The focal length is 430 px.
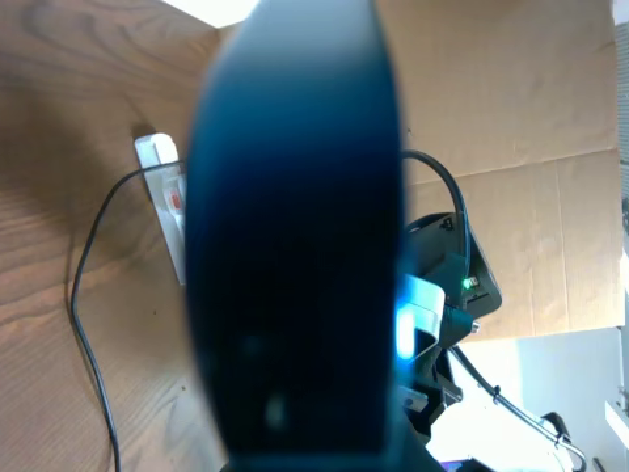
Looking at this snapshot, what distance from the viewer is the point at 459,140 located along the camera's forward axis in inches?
33.56

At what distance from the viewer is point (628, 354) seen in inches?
118.99

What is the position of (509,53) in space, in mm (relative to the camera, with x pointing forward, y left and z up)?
(786, -370, 348)

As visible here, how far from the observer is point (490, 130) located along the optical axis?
833 millimetres

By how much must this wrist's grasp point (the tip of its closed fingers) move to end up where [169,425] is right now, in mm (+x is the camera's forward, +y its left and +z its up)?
(425, 178, -194)

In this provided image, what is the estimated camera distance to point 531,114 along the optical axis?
80.8cm

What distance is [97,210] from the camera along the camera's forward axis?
463 mm

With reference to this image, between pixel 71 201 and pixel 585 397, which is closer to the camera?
pixel 71 201

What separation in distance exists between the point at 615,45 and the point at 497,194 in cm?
33.7

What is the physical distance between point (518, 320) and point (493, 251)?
17.9 centimetres

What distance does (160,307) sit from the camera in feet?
1.78

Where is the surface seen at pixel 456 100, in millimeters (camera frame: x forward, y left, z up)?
(831, -283, 270)

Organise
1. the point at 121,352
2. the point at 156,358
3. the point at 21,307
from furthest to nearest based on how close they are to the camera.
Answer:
the point at 156,358 → the point at 121,352 → the point at 21,307

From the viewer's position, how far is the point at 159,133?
0.61 m

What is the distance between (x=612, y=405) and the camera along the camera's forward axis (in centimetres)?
313.9

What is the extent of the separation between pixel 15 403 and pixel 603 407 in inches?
155.20

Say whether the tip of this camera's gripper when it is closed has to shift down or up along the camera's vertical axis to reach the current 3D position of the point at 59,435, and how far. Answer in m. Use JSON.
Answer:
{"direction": "down", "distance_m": 0.135}

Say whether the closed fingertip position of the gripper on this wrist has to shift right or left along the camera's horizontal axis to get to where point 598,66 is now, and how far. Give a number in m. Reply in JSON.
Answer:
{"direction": "right", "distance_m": 0.525}

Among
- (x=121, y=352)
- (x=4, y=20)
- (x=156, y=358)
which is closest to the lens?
(x=4, y=20)

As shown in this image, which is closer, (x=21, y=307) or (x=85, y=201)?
(x=21, y=307)

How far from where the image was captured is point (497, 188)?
2.832 ft

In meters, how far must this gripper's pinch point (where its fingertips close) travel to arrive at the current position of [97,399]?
0.41

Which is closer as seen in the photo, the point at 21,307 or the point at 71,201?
the point at 21,307

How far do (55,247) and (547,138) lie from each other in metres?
0.84

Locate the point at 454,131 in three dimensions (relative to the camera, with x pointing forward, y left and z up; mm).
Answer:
(848, -284, 211)

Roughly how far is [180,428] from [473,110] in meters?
0.75

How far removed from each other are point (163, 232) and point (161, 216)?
22 millimetres
